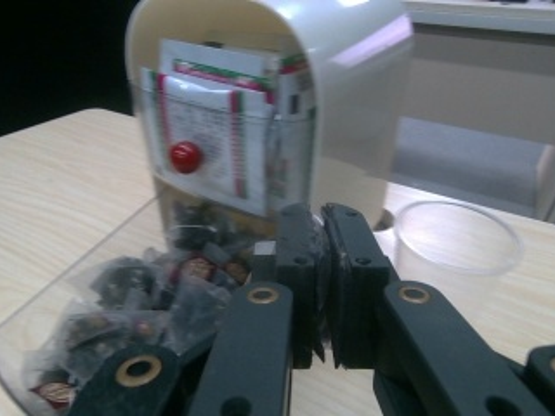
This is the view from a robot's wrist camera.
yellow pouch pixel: yellow pouch not found
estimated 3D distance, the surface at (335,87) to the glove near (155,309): not in frame
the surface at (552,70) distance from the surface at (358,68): 136.1 cm
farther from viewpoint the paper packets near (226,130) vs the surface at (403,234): the surface at (403,234)
